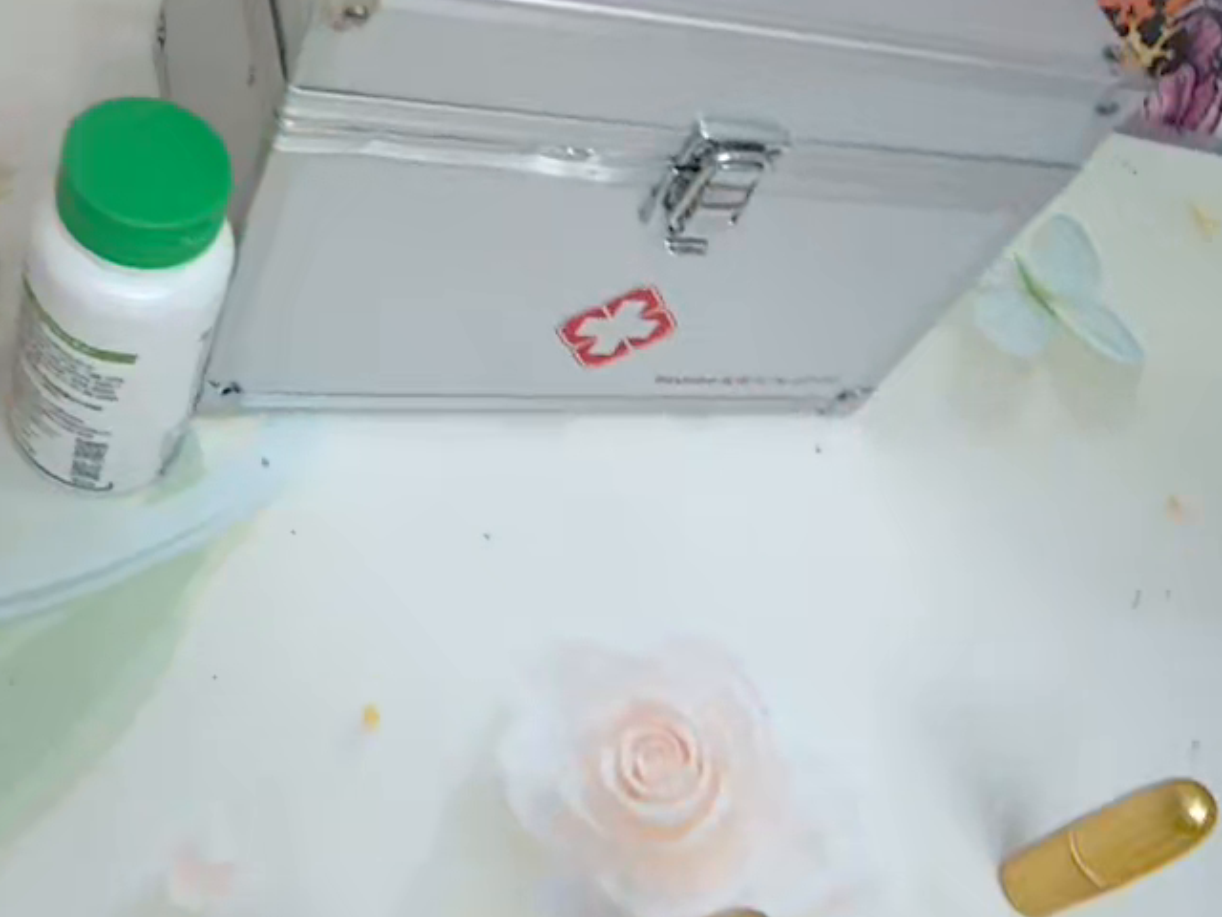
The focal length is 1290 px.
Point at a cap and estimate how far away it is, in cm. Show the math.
Position in the image: (140, 161)
Opposite edges: (134, 268), (155, 97)
Apparent size = √((155 - 134)² + (268 - 97)²) = 172 px
Actual size ≈ 4.2 cm
Depth = focal length × actual size / apparent size = 1290 × 4.2 / 172 = 31.5 cm
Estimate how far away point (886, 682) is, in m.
0.425
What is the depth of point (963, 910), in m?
0.384
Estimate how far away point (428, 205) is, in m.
0.343
